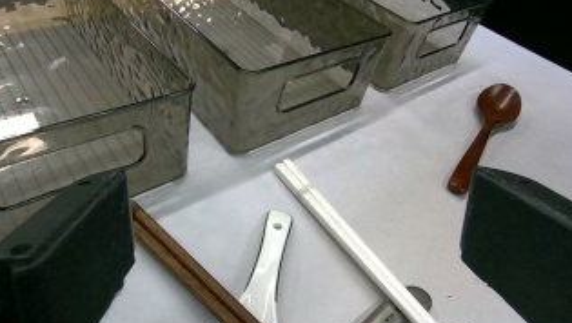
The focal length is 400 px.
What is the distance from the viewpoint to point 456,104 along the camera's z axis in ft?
1.367

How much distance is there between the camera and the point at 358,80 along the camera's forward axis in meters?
0.342

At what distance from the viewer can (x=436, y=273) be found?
26.2cm

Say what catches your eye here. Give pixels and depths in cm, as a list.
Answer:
- white ceramic spoon [262, 274]: 22.4 cm

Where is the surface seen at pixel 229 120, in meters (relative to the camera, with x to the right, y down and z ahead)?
(-0.041, -0.029, 0.280)

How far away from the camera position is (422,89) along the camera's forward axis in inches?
16.65

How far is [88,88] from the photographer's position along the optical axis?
1.055 feet

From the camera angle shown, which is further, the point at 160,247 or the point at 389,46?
the point at 389,46

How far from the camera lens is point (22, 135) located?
6.88 inches

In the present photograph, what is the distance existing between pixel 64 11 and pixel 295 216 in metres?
0.323

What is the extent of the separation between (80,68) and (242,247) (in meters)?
0.225

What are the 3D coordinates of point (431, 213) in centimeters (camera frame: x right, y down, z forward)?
(10.8, 3.9, 29.9)

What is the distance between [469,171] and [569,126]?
0.607ft

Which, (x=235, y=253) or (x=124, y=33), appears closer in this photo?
(x=235, y=253)

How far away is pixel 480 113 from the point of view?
41.2cm

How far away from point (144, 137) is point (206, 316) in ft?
0.349

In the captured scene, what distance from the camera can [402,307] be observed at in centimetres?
22.8

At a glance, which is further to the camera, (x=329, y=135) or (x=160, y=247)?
(x=329, y=135)
